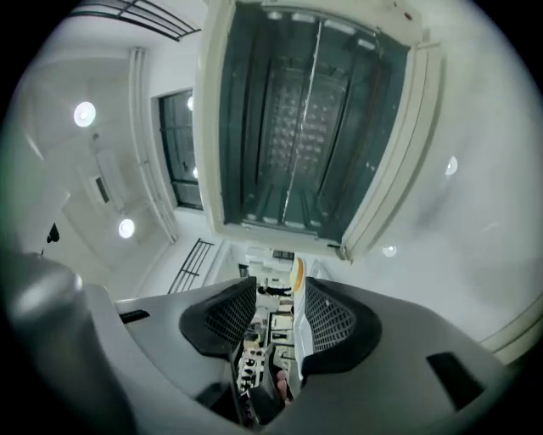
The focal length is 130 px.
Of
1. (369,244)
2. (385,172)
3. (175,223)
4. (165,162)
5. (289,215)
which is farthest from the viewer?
(175,223)

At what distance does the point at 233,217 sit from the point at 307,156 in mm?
272

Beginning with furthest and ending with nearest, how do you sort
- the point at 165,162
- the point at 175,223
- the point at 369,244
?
1. the point at 175,223
2. the point at 165,162
3. the point at 369,244

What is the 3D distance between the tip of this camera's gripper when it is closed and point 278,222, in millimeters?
132

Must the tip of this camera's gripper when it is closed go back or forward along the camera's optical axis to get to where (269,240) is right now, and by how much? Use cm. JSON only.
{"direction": "forward", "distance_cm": 10.1}

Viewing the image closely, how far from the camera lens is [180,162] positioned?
2957mm

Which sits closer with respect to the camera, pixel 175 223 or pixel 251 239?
pixel 251 239

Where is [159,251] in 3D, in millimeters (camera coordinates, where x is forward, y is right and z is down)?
(3399, -4044, 1186)

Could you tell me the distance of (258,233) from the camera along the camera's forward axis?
0.208 m

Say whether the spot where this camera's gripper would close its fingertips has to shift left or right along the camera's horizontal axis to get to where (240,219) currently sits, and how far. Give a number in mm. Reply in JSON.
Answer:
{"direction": "left", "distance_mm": 59}

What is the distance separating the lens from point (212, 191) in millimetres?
165

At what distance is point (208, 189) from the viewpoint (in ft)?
0.524

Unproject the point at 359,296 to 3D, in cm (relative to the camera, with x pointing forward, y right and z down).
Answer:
(6.5, 5.1, 5.0)

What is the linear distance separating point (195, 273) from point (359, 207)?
14.589ft

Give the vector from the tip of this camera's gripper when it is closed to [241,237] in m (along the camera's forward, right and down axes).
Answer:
(0.100, -0.054, -0.020)

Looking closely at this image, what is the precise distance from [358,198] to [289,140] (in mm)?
252

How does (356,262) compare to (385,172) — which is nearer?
(385,172)

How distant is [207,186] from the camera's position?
6.20 inches

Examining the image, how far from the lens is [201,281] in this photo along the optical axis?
3.144 metres

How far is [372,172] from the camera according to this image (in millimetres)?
160

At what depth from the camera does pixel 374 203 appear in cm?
14.9

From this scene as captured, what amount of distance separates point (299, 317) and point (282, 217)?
39.2cm

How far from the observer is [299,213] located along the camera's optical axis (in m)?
0.259

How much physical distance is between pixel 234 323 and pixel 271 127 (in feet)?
1.287

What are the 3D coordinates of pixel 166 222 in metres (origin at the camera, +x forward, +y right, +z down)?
(3.538, -3.760, 0.168)

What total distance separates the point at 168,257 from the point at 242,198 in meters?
5.072

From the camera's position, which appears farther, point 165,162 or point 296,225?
point 165,162
